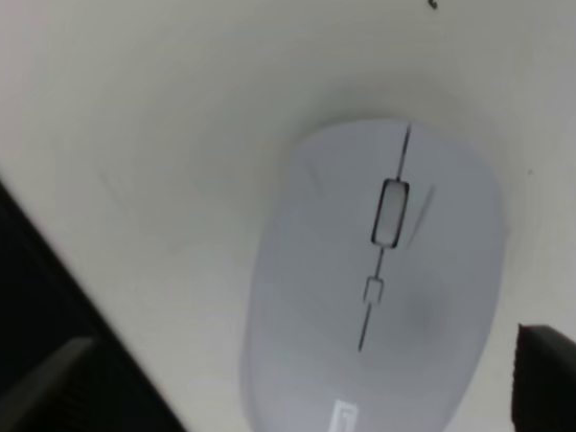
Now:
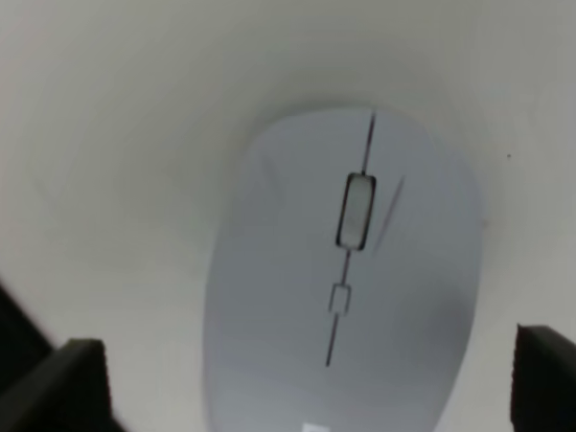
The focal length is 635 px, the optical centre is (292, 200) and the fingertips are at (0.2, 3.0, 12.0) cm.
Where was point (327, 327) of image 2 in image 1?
[360, 315]
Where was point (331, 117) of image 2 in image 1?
[370, 128]
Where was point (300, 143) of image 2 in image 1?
[341, 150]
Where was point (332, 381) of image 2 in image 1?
[363, 364]
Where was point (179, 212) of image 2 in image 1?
[227, 209]
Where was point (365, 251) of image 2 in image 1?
[397, 249]
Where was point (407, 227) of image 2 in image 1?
[435, 230]
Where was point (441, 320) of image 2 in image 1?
[462, 317]
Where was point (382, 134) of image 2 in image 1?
[416, 144]
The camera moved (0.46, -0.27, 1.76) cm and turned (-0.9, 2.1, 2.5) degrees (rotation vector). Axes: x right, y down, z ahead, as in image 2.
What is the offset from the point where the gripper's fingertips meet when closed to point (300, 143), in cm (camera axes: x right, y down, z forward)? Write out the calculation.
Match in image 1: (341, 150)
Lens distortion: small, but the parallax is too slight for a reliable depth
Depth ≈ 15.5 cm
Right of the camera = (x − centre x) × depth / focal length = (300 − 292) × 15.5 / 635 = 0.2 cm
Down from the camera = (y − centre y) × depth / focal length = (143 − 200) × 15.5 / 635 = -1.4 cm
From the fingertips = (right, down, depth) − fingertips = (0.2, -1.4, 15.5) − (0.2, 3.0, 12.0) = (0.0, -4.4, 3.5) cm
Would closing now pinch that exact spot? no
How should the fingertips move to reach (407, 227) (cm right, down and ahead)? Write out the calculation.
Match in image 1: (435, 230)
Lens distortion: small
With the camera's turn undone = (435, 230) rotated by (0.9, -2.1, -2.5) degrees = (412, 214)
Disparity in y = 214 − 227 = -13 px
Pixels from centre = 214 − 200 = 14 px
Depth = (focal length × move down − pixels from centre × move ahead) / disparity = (635 × (-0.27) − 14 × 1.76) / (-13) = (-171.45 − 24.64) / (-13) = -196.09 / (-13) = 15.1 cm
Right of the camera = (x − centre x) × depth / focal length = (407 − 292) × 15.1 / 635 = 2.7 cm
Down from the camera = (y − centre y) × depth / focal length = (227 − 200) × 15.1 / 635 = 0.6 cm
From the fingertips = (right, down, depth) − fingertips = (2.7, 0.6, 15.1) − (0.2, 3.0, 12.0) = (2.5, -2.4, 3.1) cm
Would closing now pinch that exact spot? no
